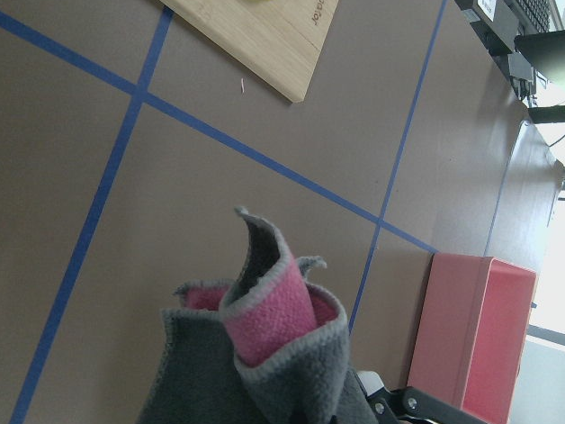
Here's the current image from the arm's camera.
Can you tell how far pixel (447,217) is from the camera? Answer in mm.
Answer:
About 759 mm
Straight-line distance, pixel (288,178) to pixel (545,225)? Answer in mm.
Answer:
About 971 mm
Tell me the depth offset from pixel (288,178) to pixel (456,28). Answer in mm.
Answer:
About 218 mm
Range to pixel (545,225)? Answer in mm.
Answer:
About 1143 mm
